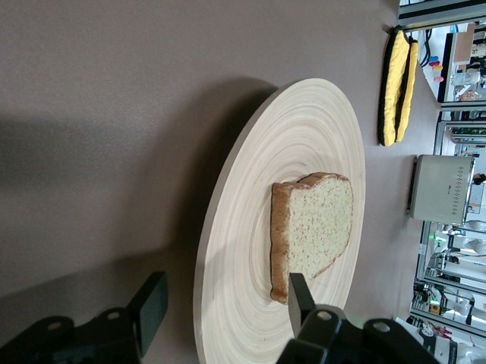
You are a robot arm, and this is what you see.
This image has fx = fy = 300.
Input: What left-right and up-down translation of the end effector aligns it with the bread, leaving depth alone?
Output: 78 mm to the right, then 14 mm up.
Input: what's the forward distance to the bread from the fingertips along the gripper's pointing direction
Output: 141 mm.
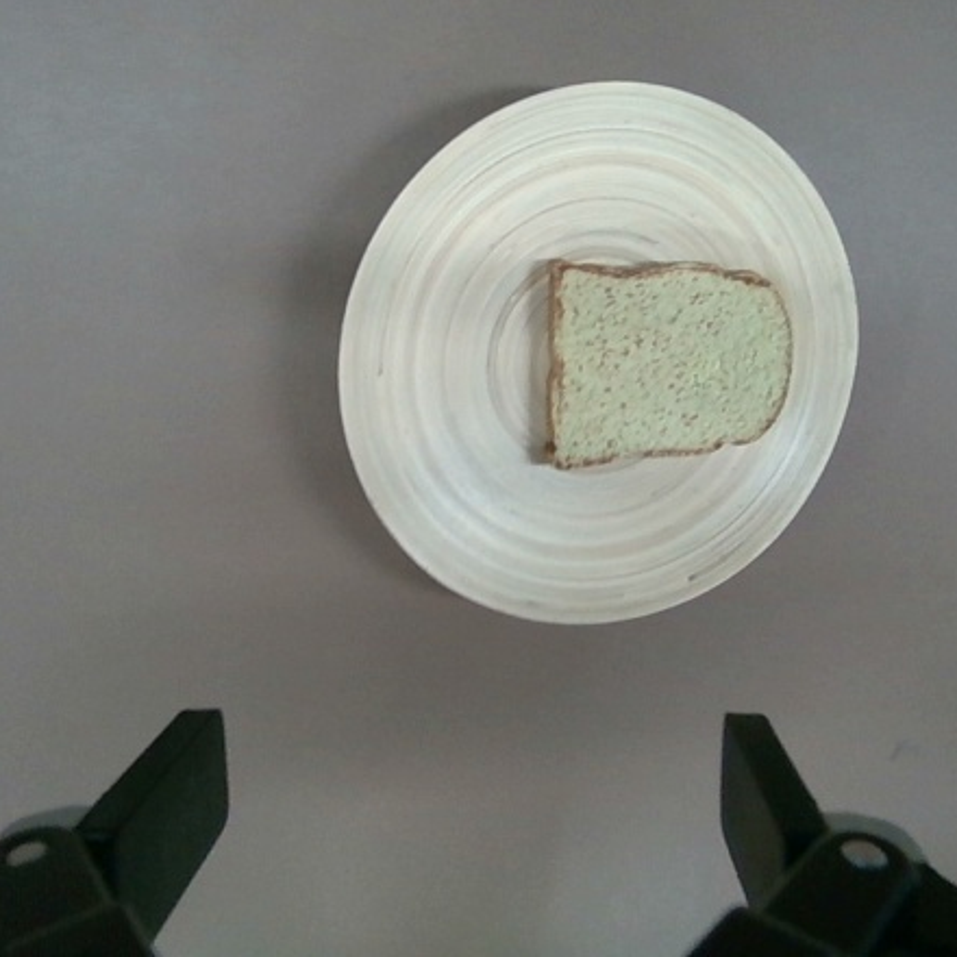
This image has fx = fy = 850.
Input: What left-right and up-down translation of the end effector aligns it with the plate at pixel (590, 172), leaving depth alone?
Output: 44 mm to the right, then 183 mm up.
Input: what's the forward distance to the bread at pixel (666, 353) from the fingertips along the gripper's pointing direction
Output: 329 mm.
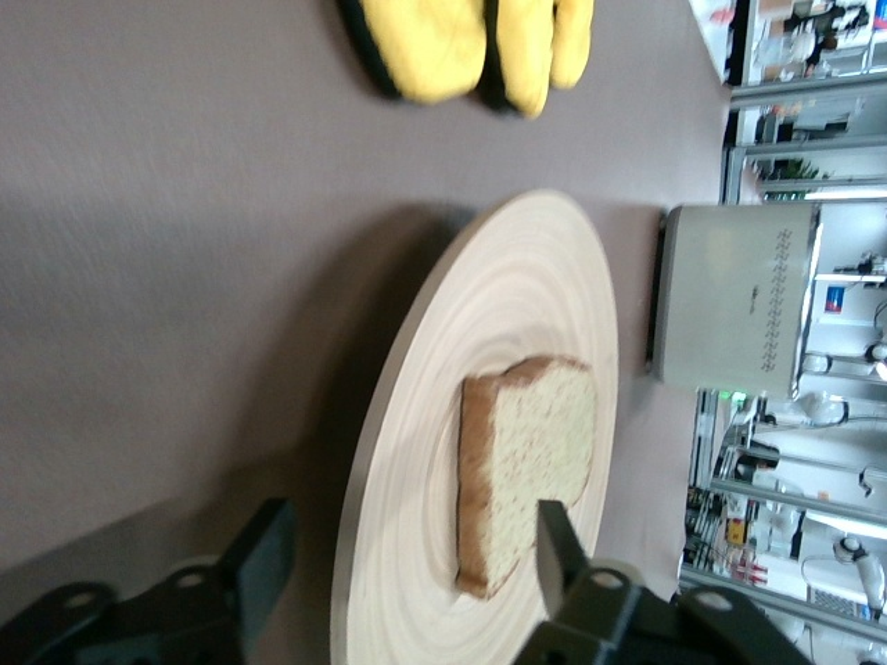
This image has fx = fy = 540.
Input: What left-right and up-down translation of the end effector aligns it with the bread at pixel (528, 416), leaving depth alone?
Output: 51 mm to the right, then 13 mm up.
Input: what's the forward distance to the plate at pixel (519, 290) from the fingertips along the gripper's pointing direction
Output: 114 mm.
